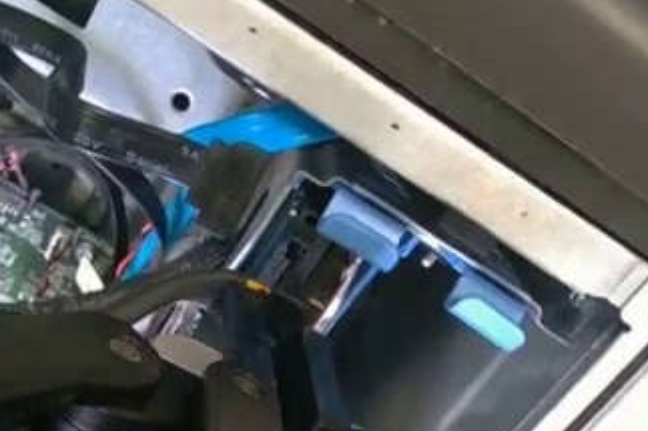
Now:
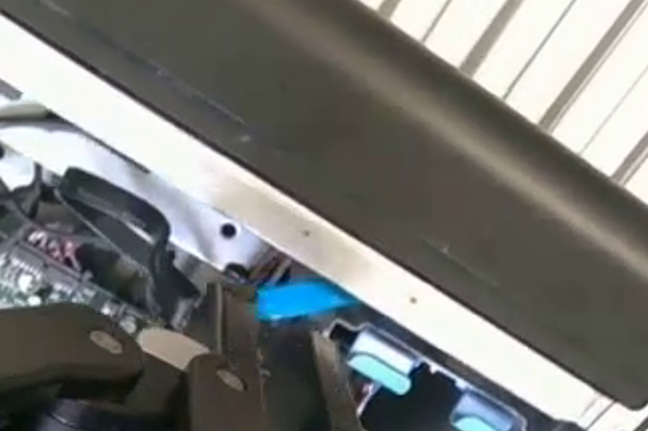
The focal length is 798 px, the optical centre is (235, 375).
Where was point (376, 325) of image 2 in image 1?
[355, 183]
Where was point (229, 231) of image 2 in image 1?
[183, 101]
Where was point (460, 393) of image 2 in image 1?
[460, 275]
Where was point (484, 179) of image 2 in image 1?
out of view
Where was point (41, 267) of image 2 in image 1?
out of view
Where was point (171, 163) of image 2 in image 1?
out of view
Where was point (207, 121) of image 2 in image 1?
out of view
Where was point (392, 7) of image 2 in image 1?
out of view
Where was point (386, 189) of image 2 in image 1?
out of view
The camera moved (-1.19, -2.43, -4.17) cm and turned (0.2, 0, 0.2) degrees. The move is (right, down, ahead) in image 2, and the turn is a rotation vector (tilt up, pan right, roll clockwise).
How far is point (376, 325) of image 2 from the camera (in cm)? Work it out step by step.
Match in image 1: (355, 183)
Lens distortion: small
Without the rotation = (355, 183) rotated by (-0.2, 0, -0.2) degrees = (354, 186)
Disparity in y = 186 - 325 = -139 px
Pixels from centre = 186 - 375 = -189 px
Depth = (focal length * move down - pixels from centre * move ahead) / disparity = (798 * (-2.43) - (-189) * (-4.17)) / (-139) = (-1939.14 - 788.13) / (-139) = -2727.27 / (-139) = 19.6 cm
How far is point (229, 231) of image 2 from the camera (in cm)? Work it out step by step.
Match in image 1: (183, 101)
Lens distortion: small
Without the rotation = (183, 101) rotated by (-0.2, 0, -0.2) degrees = (182, 104)
Disparity in y = 104 - 231 = -127 px
Pixels from centre = 104 - 375 = -271 px
Depth = (focal length * move down - pixels from centre * move ahead) / disparity = (798 * (-2.43) - (-271) * (-4.17)) / (-127) = (-1939.14 - 1130.07) / (-127) = -3069.21 / (-127) = 24.2 cm
